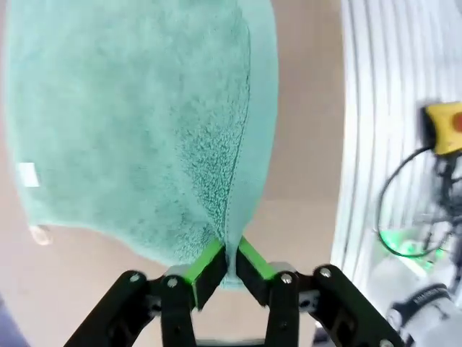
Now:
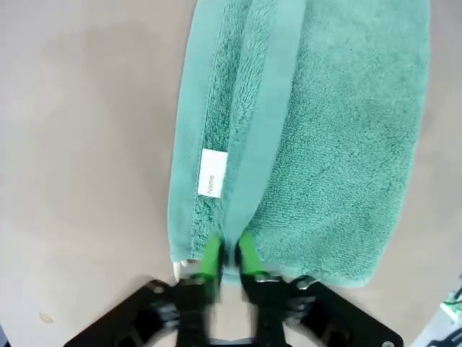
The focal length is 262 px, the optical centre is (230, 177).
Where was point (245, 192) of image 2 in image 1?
[48, 182]
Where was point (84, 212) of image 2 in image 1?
[14, 213]
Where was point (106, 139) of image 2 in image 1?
[9, 173]
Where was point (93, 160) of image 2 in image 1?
[8, 185]
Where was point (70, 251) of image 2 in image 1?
[16, 238]
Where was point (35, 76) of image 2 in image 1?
out of view
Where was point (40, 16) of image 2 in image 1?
out of view
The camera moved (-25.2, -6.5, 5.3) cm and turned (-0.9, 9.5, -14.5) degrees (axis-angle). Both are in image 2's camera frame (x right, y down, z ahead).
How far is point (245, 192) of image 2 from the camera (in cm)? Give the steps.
In image 1: (48, 182)
Lens distortion: too large to triangulate
Depth by eye: about 16.0 cm
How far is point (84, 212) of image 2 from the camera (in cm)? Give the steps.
In image 1: (14, 213)
Lens distortion: too large to triangulate
Depth by eye: about 17.9 cm
